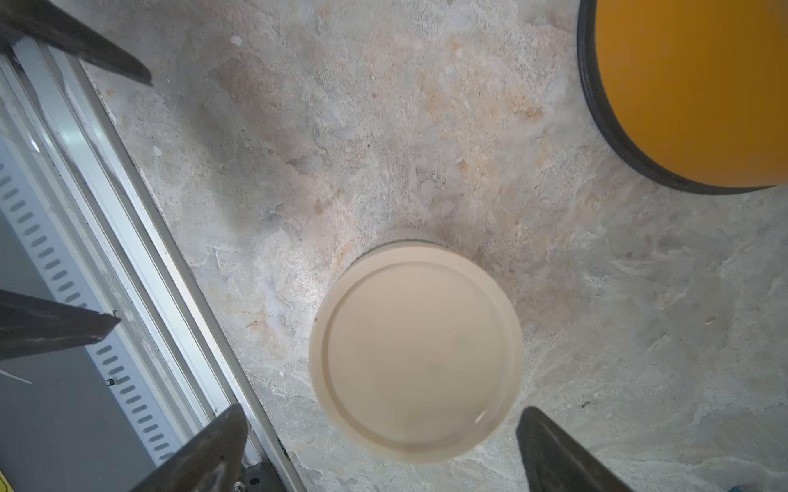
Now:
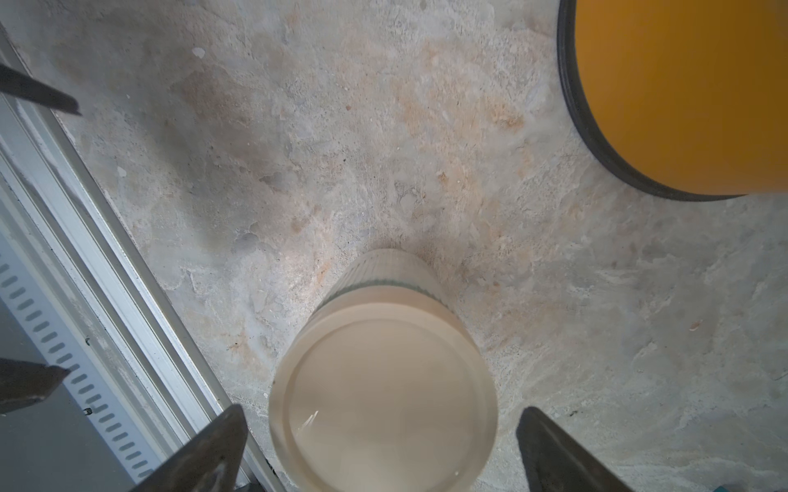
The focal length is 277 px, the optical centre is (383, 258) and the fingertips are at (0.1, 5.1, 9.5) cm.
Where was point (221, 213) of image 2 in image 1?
[249, 193]
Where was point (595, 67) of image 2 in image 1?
[614, 60]
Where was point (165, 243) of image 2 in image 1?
[193, 220]
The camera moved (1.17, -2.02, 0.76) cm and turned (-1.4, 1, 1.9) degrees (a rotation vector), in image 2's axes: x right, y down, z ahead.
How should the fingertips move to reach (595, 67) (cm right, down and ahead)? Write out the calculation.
Match in image 1: (614, 60)
Lens distortion: small
Corrected for the turn = (614, 60) rotated by (1.4, -1, -1.9) degrees = (603, 45)
Disparity in y = 45 − 67 = -22 px
Pixels from centre = 45 − 258 = -213 px
Depth = (focal length × move down − pixels from centre × move ahead) ÷ disparity = (277 × (-2.02) − (-213) × 0.76) ÷ (-22) = (-559.54 − (-161.88)) ÷ (-22) = -397.66 ÷ (-22) = 18.1 cm
Right of the camera ≈ 13.9 cm
Down from the camera ≈ -11.7 cm
From the fingertips = (right, down, depth) − fingertips = (13.9, -11.7, 18.1) − (0.1, 5.1, 9.5) = (13.8, -16.8, 8.6) cm
Would the fingertips close on that exact spot? no
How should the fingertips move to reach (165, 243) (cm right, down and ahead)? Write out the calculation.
Match in image 1: (193, 220)
Lens distortion: small, but non-square pixels can throw off triangulation
Estimated depth ≈ 24.2 cm
Right of the camera = (x − centre x) × depth ÷ focal length = (165 − 383) × 24.2 ÷ 277 = -19.0 cm
Down from the camera = (y − centre y) × depth ÷ focal length = (243 − 258) × 24.2 ÷ 277 = -1.3 cm
From the fingertips = (right, down, depth) − fingertips = (-19.0, -1.3, 24.2) − (0.1, 5.1, 9.5) = (-19.1, -6.4, 14.7) cm
Would the fingertips close on that exact spot? no
